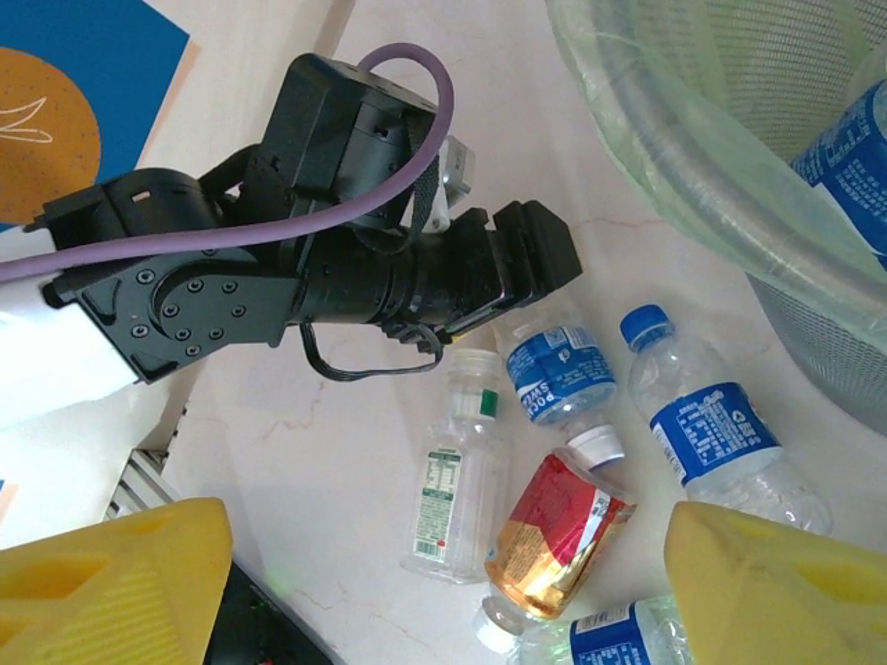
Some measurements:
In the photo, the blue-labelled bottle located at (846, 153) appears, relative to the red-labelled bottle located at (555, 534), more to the right.
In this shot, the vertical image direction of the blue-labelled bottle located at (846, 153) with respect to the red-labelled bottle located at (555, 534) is up.
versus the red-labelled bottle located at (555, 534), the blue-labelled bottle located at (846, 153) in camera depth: closer
